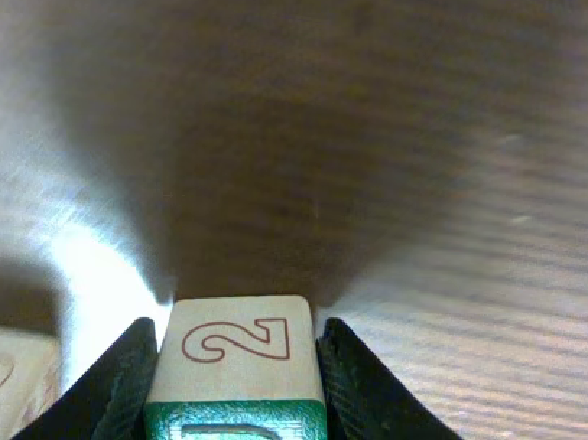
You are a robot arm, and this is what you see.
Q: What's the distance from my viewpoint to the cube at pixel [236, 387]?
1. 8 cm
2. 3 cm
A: 1.
